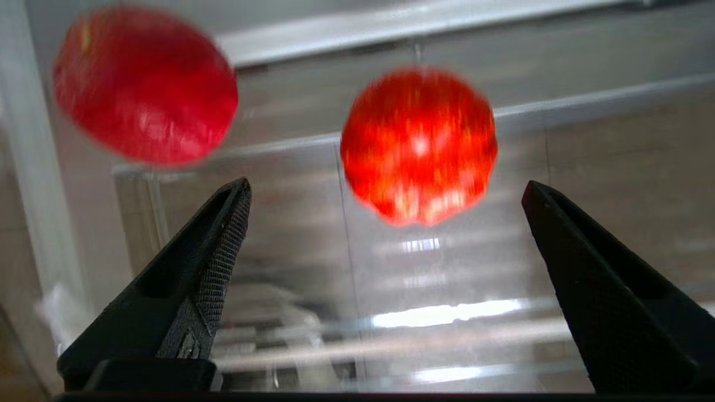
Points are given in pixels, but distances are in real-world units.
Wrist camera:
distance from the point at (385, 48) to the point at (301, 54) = 2.7 inches.
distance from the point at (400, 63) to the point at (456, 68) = 1.7 inches.
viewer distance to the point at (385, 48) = 11.4 inches.
